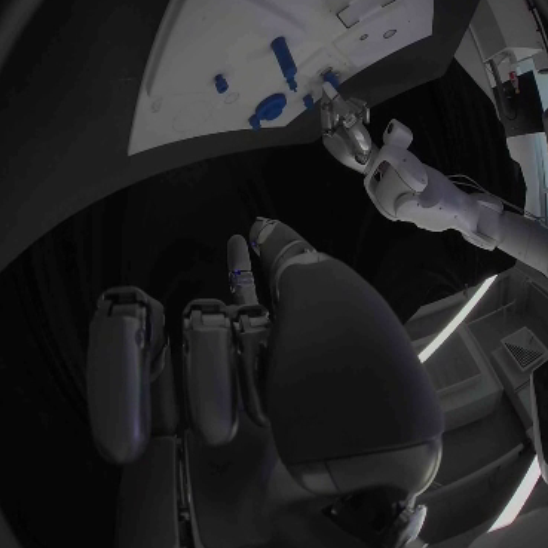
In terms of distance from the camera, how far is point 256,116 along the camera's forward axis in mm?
337

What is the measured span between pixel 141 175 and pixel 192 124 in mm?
128

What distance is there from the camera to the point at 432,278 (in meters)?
1.03

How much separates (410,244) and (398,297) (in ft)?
0.96

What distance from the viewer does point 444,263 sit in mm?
964

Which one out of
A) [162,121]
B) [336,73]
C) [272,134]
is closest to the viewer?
[162,121]

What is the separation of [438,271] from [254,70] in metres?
1.33

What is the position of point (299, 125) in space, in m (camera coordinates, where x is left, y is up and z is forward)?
(-0.069, 0.348, 0.522)

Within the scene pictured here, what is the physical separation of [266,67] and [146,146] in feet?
0.61

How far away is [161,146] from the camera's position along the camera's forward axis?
0.27 meters

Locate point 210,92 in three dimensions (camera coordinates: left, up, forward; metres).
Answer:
(0.084, 0.186, 0.211)

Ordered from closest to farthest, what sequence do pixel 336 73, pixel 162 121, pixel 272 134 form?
1. pixel 162 121
2. pixel 336 73
3. pixel 272 134

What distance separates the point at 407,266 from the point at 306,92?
3.223 ft

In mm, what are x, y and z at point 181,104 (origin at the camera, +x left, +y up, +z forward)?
(117, 171, 205)

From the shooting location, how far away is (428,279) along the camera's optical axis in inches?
41.00

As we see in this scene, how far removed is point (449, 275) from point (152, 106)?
5.003 feet

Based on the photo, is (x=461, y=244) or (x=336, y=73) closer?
(x=336, y=73)

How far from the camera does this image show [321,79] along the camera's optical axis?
0.29 metres

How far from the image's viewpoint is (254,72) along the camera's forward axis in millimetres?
206

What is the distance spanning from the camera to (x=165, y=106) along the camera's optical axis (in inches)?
7.47

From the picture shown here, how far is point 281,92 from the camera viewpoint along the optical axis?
0.31 metres

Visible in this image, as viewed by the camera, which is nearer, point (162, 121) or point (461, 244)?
point (162, 121)
